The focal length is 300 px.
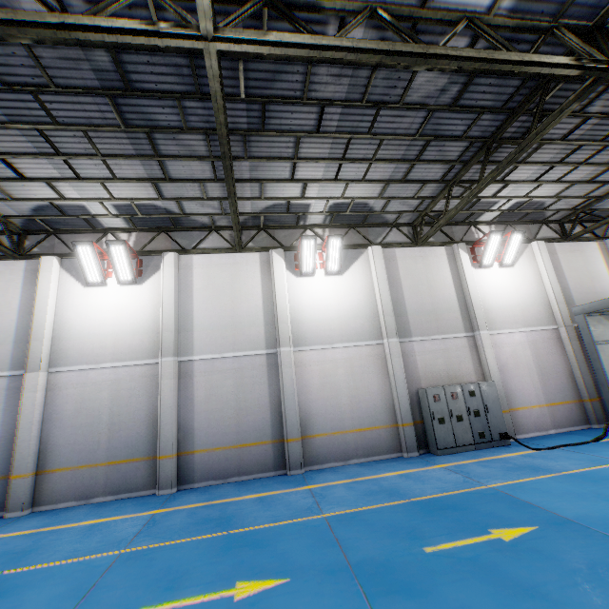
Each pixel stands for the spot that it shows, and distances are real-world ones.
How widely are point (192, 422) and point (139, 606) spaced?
601cm

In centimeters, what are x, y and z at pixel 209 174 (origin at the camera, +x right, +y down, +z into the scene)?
(-287, -394, 924)

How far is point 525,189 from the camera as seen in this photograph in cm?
1184

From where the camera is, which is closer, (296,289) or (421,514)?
(421,514)

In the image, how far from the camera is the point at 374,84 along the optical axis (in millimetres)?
6961

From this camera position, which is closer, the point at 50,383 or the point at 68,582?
the point at 68,582

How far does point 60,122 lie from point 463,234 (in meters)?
14.5

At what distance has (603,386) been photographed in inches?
412

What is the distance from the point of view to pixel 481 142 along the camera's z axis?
9094 mm

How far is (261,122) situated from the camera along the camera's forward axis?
7637mm

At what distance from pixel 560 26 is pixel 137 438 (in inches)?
580

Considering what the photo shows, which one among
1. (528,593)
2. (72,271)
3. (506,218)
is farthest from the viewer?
(506,218)

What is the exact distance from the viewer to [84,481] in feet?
30.3

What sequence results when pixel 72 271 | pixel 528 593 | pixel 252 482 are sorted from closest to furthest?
pixel 528 593, pixel 252 482, pixel 72 271

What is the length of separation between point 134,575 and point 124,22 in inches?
342

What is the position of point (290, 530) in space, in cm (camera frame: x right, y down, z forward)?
(-27, 447, 603)

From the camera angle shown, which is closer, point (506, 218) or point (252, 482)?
point (252, 482)

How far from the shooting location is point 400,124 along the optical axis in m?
8.14

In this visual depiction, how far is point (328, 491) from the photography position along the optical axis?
799 centimetres

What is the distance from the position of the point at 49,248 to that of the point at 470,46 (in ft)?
45.7

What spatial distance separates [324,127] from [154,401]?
32.1 feet

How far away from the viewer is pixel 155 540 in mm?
6238

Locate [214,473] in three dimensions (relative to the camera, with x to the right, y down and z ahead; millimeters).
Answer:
(-2884, 5417, 9766)
